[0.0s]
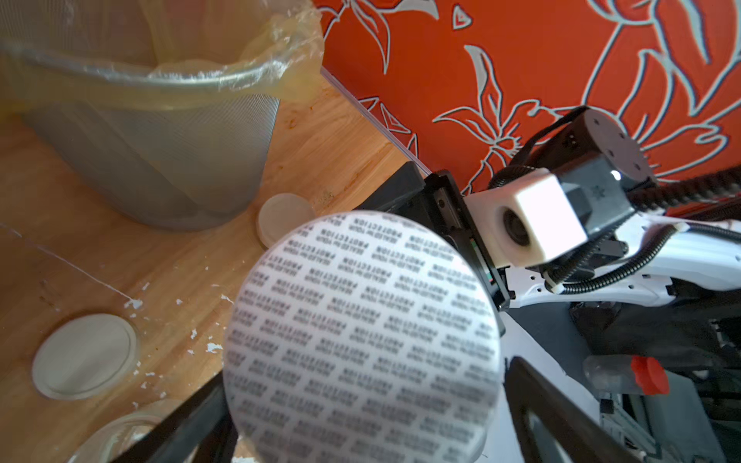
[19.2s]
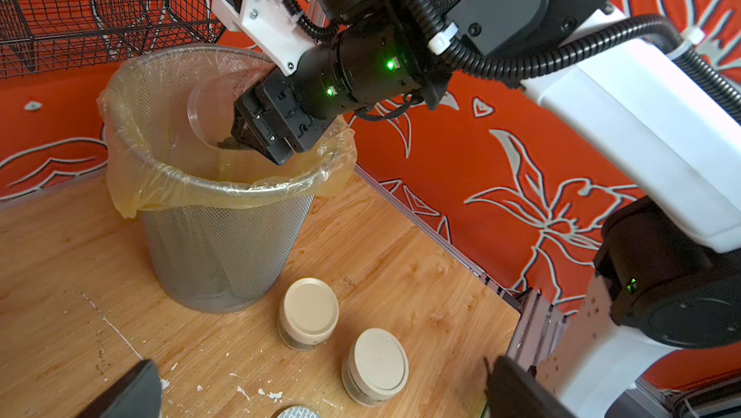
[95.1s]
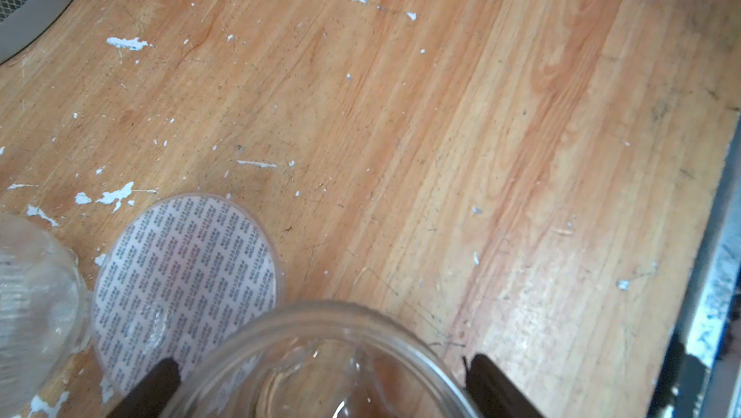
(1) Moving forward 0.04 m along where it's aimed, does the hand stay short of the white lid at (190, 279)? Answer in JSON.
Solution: {"answer": true}
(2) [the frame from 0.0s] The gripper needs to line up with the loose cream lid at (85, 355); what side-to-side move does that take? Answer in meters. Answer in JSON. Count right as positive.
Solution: {"right_m": -0.316}
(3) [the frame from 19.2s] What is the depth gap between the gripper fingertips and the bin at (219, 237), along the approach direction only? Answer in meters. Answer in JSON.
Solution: {"answer_m": 0.248}
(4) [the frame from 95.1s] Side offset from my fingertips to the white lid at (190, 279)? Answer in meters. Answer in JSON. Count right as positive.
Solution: {"right_m": -0.059}
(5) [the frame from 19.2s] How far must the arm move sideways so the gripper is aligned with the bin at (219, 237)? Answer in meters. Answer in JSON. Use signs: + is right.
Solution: {"right_m": -0.113}
